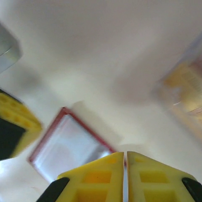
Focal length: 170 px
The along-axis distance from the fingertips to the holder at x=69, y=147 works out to 9.6 centimeters.
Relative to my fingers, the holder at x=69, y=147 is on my left.
